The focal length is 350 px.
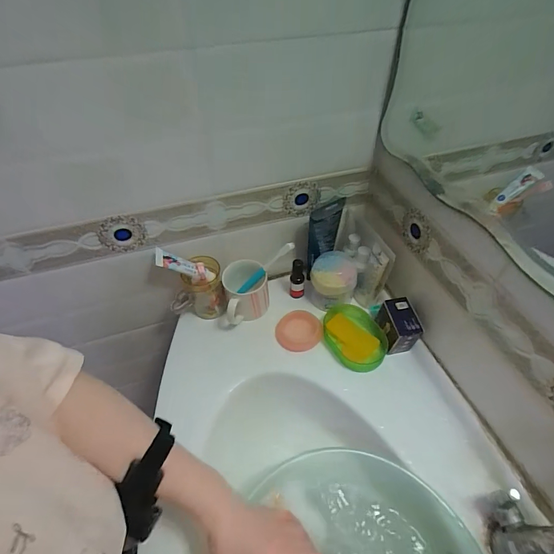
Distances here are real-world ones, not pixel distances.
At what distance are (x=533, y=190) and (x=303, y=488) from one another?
678mm

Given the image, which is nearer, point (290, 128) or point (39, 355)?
point (39, 355)

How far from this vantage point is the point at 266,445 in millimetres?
592

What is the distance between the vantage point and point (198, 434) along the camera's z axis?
0.595m

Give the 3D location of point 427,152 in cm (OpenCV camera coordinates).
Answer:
(26.5, -22.0, 62.2)

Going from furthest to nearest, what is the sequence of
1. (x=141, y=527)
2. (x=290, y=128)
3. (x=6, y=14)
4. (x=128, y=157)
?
(x=290, y=128) > (x=128, y=157) > (x=141, y=527) > (x=6, y=14)

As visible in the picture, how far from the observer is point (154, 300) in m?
0.663

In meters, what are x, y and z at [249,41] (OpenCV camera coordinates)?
(-0.033, -0.278, 0.415)

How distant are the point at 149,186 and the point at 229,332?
286 mm

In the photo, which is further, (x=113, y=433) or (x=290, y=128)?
(x=290, y=128)

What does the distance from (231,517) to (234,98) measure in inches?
25.09

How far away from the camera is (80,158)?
0.455 m

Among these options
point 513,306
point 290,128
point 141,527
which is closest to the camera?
point 141,527

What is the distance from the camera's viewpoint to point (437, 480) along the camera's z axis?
480 millimetres

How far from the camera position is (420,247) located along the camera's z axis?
550 mm

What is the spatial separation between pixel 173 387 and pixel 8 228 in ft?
1.115

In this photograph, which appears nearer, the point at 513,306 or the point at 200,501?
the point at 200,501

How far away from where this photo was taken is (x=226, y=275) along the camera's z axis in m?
0.643

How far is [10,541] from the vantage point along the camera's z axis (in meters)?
0.201

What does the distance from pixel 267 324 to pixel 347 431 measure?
0.222 metres

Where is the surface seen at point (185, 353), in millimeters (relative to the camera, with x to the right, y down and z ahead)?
(-160, 134, 614)

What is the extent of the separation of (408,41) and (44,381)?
0.578 metres

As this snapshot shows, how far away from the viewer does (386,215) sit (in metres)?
0.625
